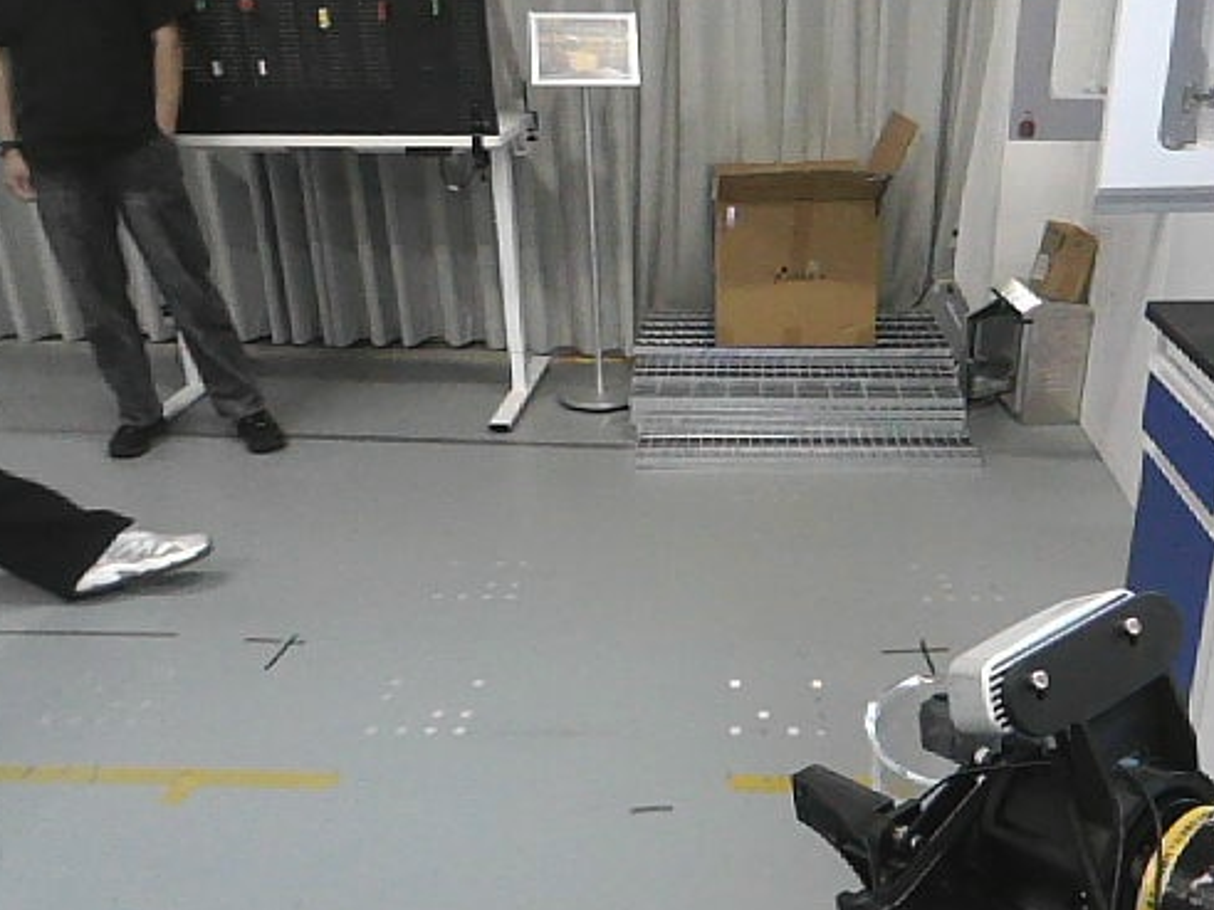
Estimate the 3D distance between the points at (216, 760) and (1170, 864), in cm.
215.2
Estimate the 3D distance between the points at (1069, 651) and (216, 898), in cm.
182.1
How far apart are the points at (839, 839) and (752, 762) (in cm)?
168.9
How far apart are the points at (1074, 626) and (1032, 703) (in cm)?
3.7
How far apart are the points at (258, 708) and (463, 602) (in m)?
0.515
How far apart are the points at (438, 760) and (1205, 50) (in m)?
2.197
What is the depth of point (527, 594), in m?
2.721
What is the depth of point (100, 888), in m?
1.861
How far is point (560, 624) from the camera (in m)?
2.674
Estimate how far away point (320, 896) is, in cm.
187.7
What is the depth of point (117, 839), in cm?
202.4
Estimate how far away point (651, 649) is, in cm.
246.2
